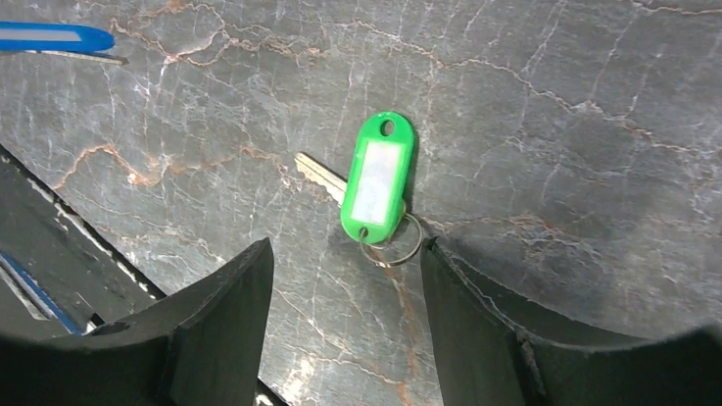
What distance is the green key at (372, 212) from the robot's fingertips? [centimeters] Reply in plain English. Roughly 1.7 centimetres.
